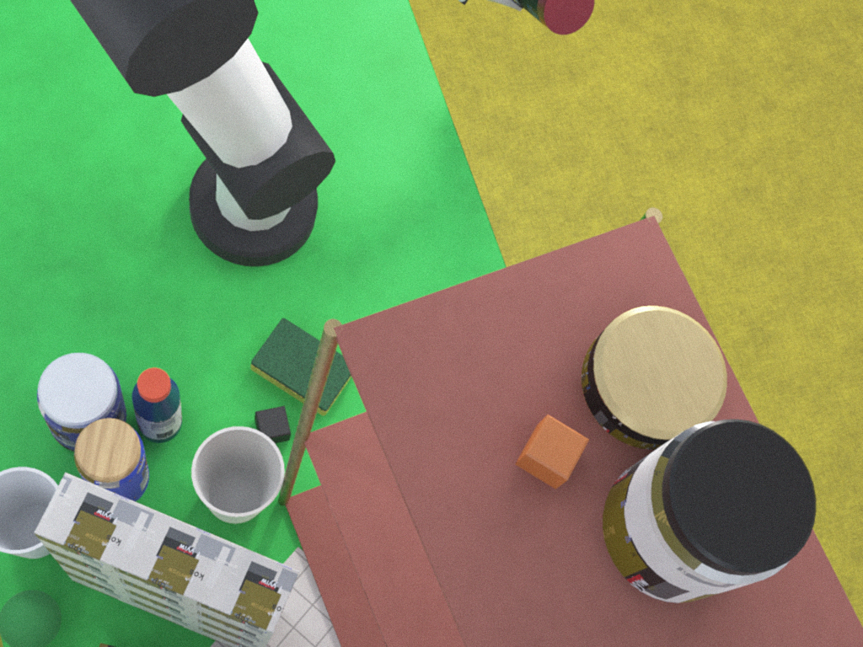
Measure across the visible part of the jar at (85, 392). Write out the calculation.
True size ≈ 7.6 cm
Opposite edges: (44, 416), (116, 375)
Apparent size = √((116 - 44)² + (416 - 375)²) = 83 px
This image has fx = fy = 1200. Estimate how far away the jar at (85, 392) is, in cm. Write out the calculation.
Distance = focal length · true size / apparent size = 1200 · 7.6 / 83 = 109.9 cm
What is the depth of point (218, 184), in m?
1.259
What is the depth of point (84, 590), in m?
1.185
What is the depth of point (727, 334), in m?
2.085
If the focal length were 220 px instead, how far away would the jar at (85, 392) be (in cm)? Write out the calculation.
Distance = focal length · true size / apparent size = 220 · 7.6 / 83 = 20.1 cm
